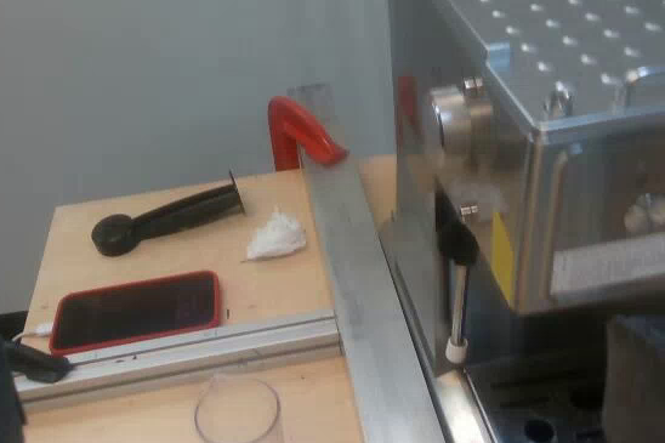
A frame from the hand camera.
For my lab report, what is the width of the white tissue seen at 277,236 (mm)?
51mm

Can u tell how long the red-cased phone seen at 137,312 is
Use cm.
15.3cm

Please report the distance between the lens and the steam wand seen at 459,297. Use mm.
460mm

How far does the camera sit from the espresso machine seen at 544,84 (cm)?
28.6cm

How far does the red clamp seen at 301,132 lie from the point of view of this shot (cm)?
77.1cm

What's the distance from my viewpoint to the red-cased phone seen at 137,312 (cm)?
66.0cm

